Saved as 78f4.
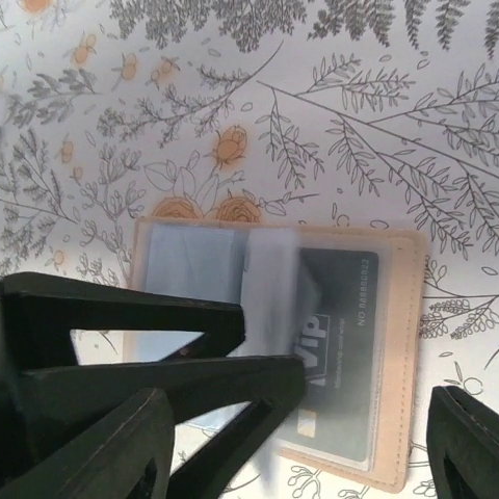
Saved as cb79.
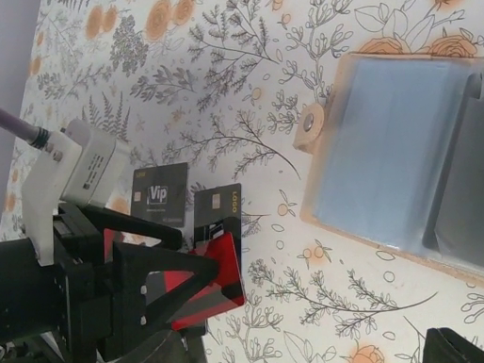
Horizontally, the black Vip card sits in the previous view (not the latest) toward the right.
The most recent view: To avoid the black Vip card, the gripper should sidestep right.
